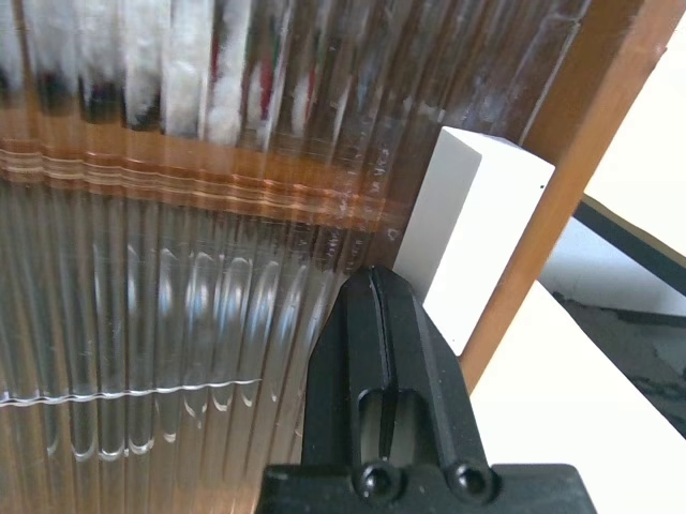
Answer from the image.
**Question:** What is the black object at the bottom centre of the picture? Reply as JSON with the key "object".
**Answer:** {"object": "robot gripper"}

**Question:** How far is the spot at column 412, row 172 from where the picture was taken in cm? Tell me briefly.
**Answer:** It's roughly 9.3 cm from the lens.

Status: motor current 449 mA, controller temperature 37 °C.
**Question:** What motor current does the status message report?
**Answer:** The reported motor current is 449 mA.

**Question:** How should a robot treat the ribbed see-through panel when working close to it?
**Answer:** It should move slowly and avoid knocking or pressing hard on the panel, as it could crack or get scratched.

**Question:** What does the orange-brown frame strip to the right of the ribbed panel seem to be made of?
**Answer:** It seems to be made of wood.

